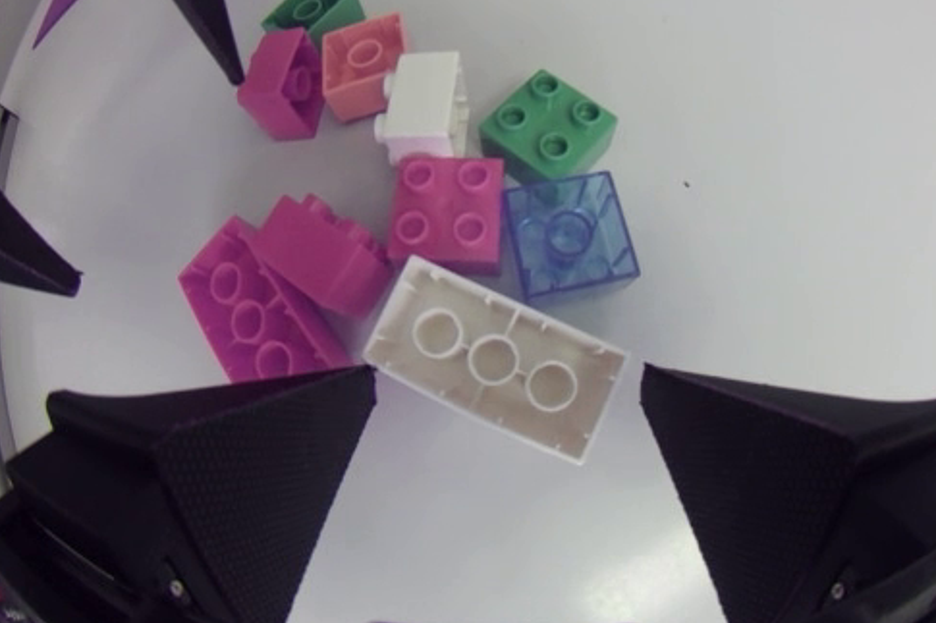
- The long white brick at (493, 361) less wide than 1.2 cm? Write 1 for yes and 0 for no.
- 0
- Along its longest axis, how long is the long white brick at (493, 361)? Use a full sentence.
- The length of the long white brick at (493, 361) is about 6.2 cm.
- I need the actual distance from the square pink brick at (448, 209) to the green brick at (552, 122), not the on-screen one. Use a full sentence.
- Taking depth into account, the square pink brick at (448, 209) and the green brick at (552, 122) are 4.2 cm apart.
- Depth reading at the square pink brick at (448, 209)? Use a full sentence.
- The camera sees the square pink brick at (448, 209) at a depth of 11.9 cm.
